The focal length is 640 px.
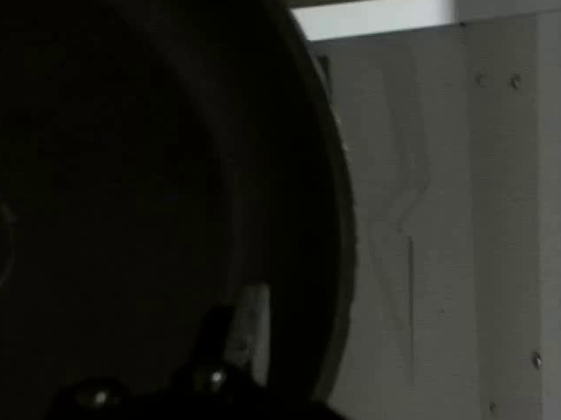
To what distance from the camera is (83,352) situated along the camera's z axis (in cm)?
25.9

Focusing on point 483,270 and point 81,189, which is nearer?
point 81,189

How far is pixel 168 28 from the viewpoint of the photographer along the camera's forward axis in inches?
8.97

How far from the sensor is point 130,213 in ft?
0.818

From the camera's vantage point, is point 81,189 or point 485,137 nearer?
point 81,189

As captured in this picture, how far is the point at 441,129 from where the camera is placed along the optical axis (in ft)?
1.471

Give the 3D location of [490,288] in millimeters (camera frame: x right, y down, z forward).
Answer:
(156, 59, 469)

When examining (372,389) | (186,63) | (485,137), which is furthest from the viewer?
(372,389)

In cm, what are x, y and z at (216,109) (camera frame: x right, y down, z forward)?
(-2.3, -3.7, 23.7)

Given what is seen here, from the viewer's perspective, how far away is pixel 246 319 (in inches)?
5.39

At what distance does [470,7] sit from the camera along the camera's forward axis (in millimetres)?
334

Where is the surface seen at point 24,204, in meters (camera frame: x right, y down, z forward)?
(-0.095, -0.002, 0.245)

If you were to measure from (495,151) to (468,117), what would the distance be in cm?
4.3

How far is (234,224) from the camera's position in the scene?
0.825 feet

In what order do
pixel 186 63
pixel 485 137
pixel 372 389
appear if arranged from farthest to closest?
pixel 372 389
pixel 485 137
pixel 186 63

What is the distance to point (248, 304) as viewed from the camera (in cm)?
14.3

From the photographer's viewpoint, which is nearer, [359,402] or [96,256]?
[96,256]

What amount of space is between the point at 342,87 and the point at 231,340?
33.5 cm

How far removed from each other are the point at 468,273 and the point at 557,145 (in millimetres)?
154

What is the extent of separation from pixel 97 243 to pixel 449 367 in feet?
1.089

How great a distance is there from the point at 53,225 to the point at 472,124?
29.7 cm

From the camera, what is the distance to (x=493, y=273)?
459 millimetres

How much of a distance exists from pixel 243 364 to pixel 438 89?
360 mm
